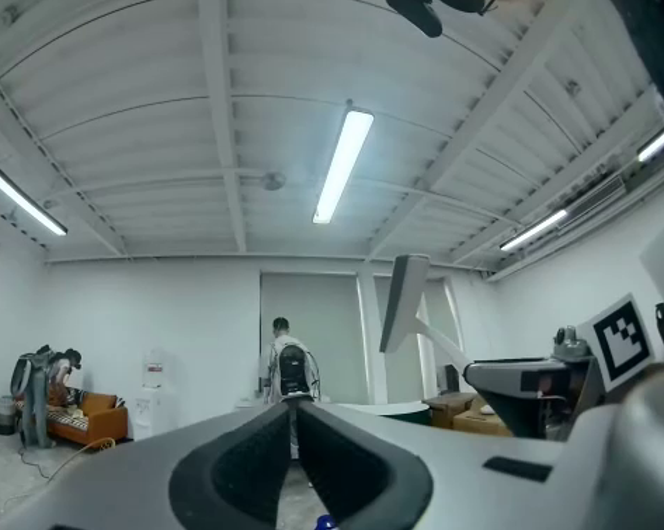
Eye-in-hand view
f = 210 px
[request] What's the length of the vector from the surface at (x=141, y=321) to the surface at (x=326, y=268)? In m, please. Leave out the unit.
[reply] 2.83
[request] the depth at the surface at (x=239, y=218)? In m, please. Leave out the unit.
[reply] 2.11
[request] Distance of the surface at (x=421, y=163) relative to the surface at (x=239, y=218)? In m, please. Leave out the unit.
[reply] 1.92
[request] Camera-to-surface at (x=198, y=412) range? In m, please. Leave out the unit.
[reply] 1.85
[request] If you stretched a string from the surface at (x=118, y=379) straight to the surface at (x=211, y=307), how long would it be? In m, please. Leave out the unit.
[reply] 1.67
